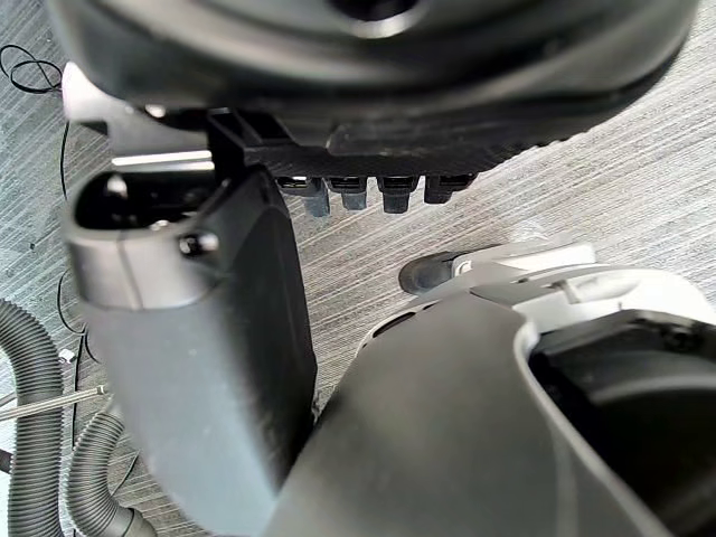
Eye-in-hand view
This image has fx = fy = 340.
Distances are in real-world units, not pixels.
From point (680,92) to point (526,382) it is 72.5 centimetres.
For point (637,177) versus point (225,434), the deeper object is point (637,177).
A string stretched from point (225,434) to point (302,469) would measure 1.8 centimetres.
Point (526,382) has a depth from the camera of 7.0 centimetres.
Comparing point (302,469) and point (680,92), the smaller distance from the camera belongs to point (302,469).
The z-distance from the camera to point (629,316) is 8.9 centimetres.
